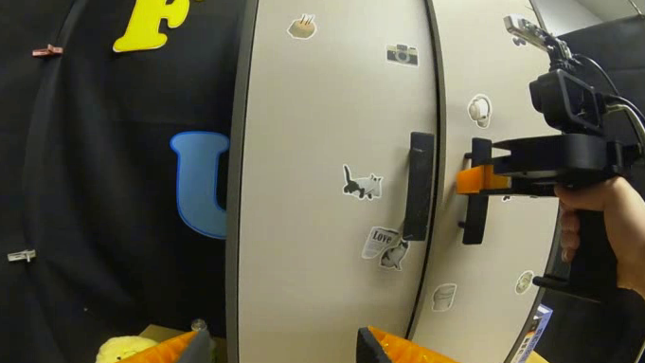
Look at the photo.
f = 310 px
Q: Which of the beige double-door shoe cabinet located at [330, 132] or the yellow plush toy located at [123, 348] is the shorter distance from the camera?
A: beige double-door shoe cabinet
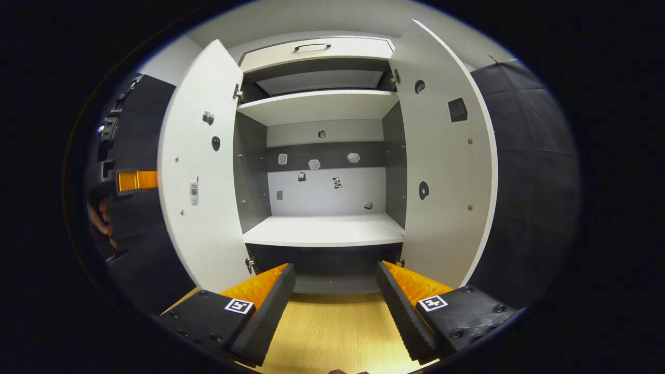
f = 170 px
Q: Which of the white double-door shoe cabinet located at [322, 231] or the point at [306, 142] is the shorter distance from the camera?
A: white double-door shoe cabinet located at [322, 231]
